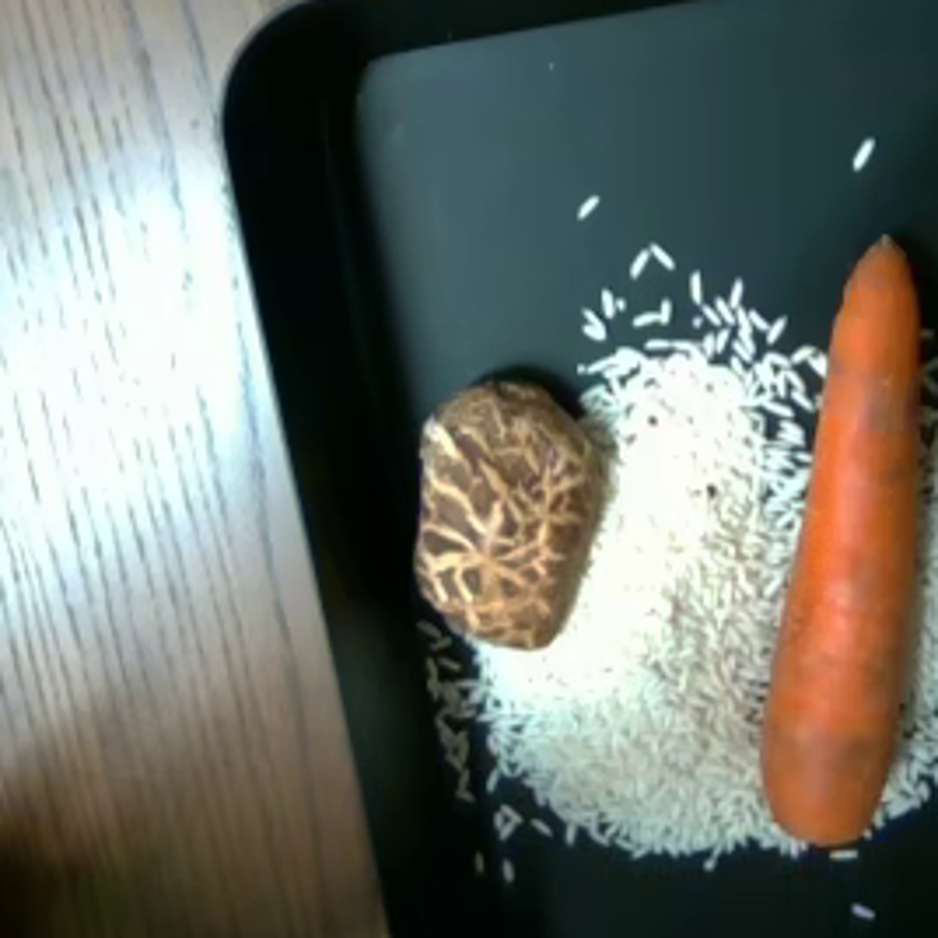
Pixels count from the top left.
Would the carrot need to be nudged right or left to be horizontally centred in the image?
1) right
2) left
2)
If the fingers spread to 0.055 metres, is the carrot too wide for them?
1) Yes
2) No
2)
